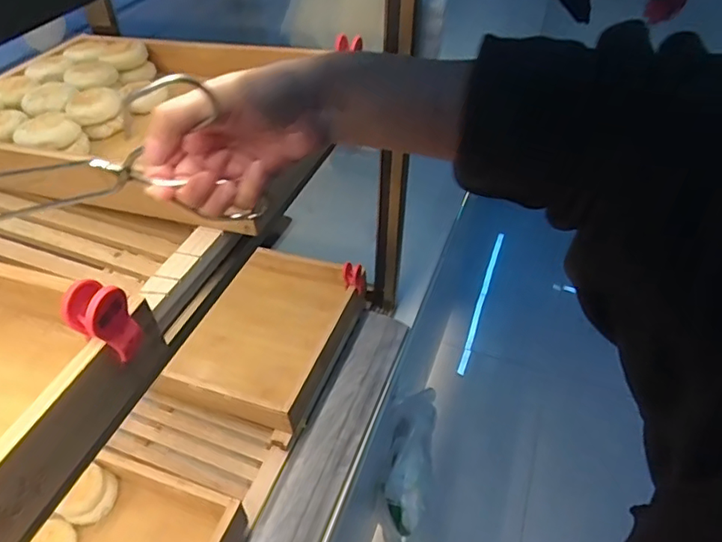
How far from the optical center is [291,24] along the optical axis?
28.88 inches

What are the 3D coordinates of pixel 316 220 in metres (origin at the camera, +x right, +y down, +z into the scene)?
(-0.089, -0.102, 1.088)

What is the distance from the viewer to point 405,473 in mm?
1075

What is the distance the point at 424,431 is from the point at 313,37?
2.538 feet

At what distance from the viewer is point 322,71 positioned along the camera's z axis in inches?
11.97

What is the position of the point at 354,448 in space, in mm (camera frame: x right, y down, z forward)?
(-10, 253, 768)

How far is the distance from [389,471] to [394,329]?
1.117 ft

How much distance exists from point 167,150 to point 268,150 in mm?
62

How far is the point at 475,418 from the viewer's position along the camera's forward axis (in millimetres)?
1658

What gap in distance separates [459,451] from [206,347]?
3.340 ft

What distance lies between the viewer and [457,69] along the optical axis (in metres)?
0.34

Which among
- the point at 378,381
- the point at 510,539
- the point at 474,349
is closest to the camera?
the point at 378,381

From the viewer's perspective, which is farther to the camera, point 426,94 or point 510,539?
point 510,539

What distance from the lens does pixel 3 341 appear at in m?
0.39

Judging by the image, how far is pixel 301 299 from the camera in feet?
2.98

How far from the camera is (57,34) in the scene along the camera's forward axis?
753mm

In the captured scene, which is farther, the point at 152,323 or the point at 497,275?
the point at 497,275

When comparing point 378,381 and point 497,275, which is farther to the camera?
point 497,275

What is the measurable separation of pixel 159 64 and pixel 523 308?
111.3 cm

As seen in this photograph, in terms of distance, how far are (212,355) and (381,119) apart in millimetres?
602

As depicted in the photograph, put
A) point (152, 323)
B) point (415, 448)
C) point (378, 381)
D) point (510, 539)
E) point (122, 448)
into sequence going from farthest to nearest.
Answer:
1. point (510, 539)
2. point (415, 448)
3. point (378, 381)
4. point (122, 448)
5. point (152, 323)

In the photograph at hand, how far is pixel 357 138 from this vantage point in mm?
334

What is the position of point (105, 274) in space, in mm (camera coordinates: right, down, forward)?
(-241, 3, 504)
